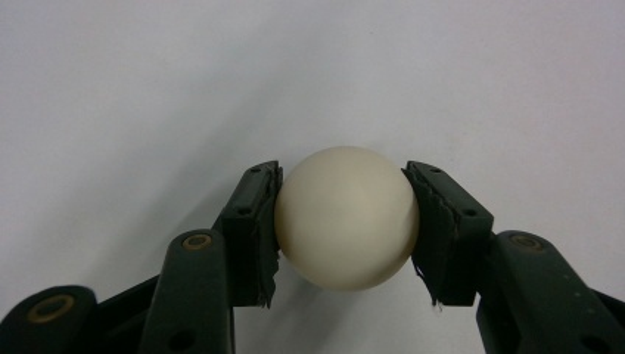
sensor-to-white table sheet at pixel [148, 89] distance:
14cm
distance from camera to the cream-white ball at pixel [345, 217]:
7cm
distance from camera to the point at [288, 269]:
13cm
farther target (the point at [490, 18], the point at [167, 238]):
the point at [490, 18]
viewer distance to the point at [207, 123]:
14cm
